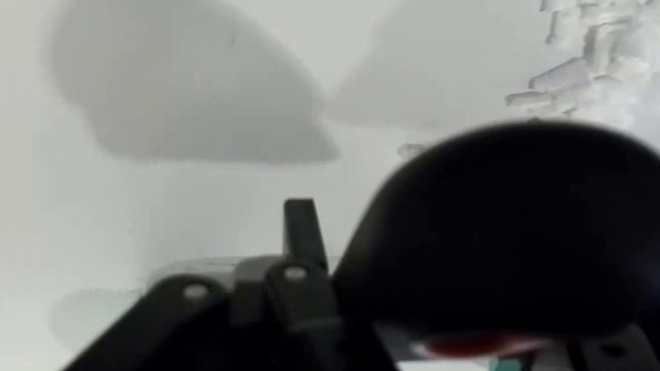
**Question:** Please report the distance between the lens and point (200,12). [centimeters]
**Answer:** 38.5

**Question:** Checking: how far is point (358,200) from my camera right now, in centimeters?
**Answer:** 48.1

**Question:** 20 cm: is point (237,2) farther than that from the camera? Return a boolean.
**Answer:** true

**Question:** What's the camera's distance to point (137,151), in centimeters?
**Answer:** 44.6

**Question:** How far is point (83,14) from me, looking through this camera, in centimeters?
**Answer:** 38.2

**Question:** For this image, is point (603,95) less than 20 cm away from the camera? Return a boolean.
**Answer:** false

